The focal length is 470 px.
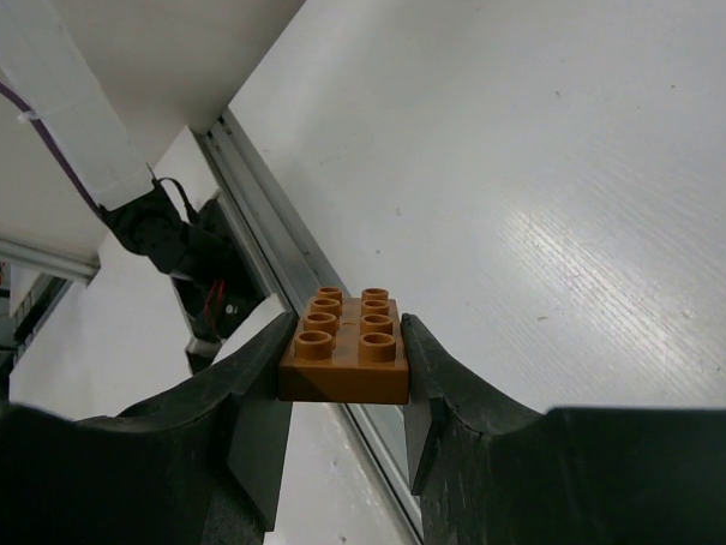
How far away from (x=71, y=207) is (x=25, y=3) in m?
0.46

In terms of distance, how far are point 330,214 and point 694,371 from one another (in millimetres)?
333

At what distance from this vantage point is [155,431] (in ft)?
0.19

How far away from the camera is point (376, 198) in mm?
449

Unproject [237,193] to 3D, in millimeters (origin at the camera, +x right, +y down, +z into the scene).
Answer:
(-163, -102, 610)

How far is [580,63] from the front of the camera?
35.8 centimetres

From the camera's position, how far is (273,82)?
24.85 inches

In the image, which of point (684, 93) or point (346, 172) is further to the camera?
point (346, 172)

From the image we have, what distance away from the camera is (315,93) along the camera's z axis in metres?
0.56

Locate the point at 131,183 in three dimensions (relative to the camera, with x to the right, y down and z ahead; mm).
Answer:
(-212, -82, 428)

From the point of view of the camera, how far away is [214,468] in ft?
0.23

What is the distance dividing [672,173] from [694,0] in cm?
13.1

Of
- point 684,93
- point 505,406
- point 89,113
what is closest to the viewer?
point 505,406

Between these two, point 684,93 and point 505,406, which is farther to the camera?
point 684,93

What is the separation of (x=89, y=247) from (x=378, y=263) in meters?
0.60

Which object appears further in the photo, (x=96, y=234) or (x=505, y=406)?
(x=96, y=234)

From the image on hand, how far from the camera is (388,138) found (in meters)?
0.46

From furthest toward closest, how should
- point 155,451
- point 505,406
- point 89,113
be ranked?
point 89,113, point 505,406, point 155,451

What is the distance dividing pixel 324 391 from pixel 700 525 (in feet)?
0.30

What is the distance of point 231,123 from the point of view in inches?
26.75

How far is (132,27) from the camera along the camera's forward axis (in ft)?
2.02

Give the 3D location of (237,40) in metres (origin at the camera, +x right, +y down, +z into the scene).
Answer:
(-0.185, -0.341, 0.683)

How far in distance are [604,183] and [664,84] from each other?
7.8cm
